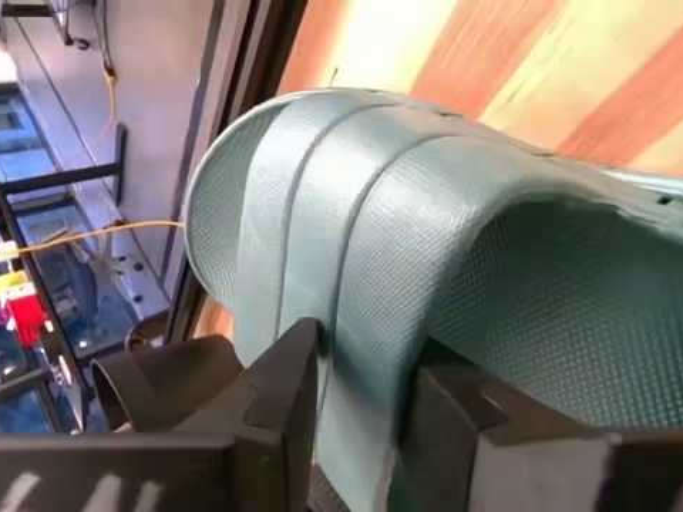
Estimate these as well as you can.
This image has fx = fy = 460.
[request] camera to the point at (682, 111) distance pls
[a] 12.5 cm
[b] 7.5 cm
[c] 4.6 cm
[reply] [a] 12.5 cm
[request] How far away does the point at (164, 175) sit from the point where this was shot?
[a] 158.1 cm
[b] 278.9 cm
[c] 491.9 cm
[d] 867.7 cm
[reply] [b] 278.9 cm
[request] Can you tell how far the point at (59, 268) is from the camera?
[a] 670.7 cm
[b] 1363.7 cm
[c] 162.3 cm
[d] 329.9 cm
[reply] [d] 329.9 cm
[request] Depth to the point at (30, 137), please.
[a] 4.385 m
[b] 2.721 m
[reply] [a] 4.385 m
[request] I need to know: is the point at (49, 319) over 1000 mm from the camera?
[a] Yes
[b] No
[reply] [a] Yes
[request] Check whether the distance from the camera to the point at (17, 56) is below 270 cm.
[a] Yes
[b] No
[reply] [b] No
